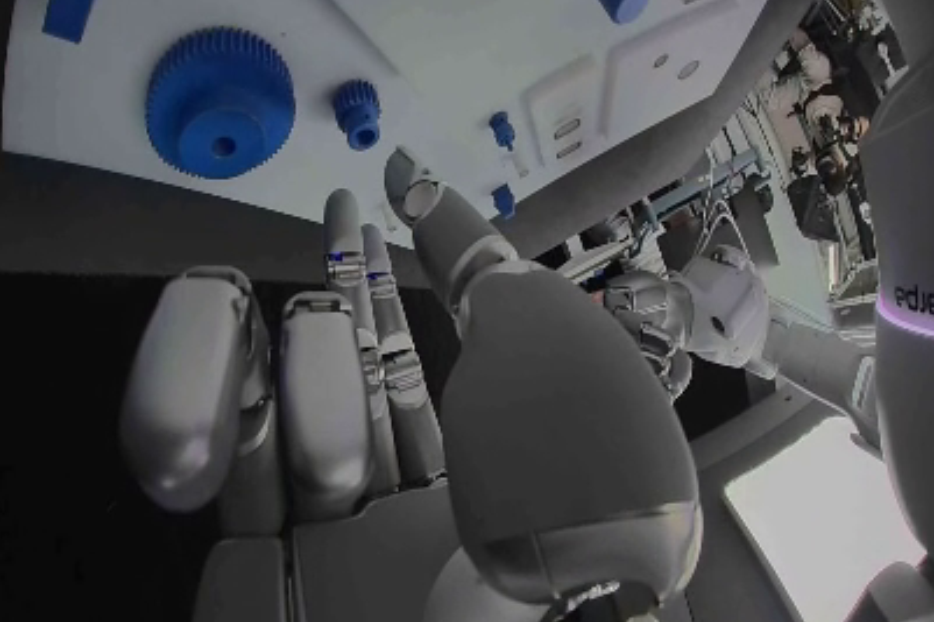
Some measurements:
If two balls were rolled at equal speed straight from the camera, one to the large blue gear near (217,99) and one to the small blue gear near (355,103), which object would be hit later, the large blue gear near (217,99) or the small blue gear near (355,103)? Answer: the small blue gear
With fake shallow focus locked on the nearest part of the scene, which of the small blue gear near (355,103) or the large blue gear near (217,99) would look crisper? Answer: the large blue gear
